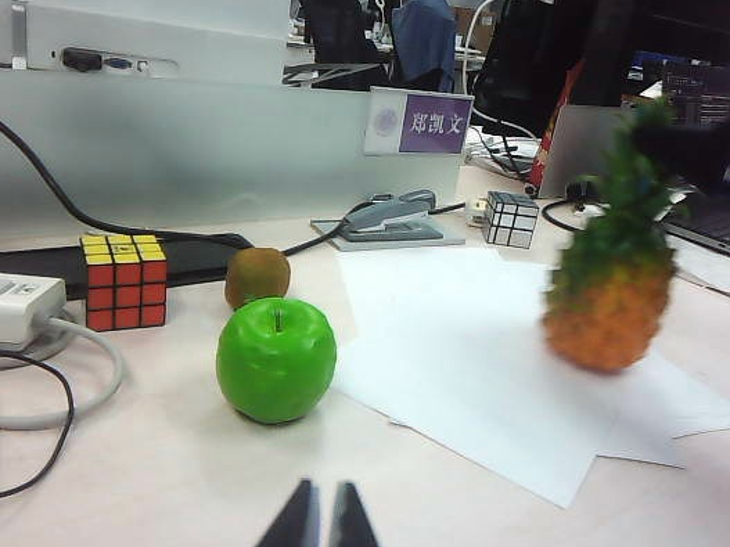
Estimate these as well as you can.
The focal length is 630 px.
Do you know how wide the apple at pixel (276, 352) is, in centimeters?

Around 7.2 cm

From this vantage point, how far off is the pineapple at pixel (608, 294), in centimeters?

Around 49.9 cm

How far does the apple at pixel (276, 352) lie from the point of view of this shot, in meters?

Around 0.382 m

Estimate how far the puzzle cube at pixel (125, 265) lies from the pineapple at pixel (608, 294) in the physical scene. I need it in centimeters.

Around 37.3 cm

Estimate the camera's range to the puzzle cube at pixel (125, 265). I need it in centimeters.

Around 47.2 cm

